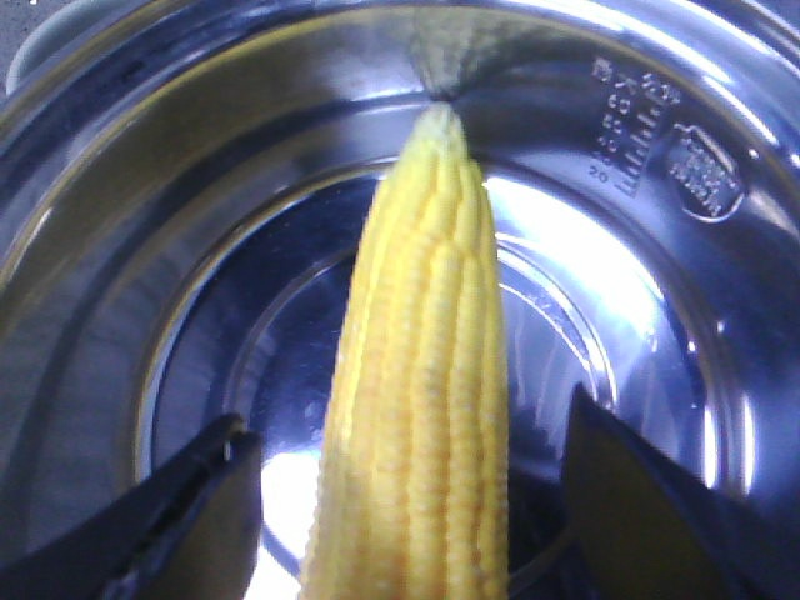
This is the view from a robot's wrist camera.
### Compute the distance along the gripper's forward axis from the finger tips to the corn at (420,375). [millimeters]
14mm

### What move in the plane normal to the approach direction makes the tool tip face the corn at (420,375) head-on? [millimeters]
right: 2mm / up: 9mm

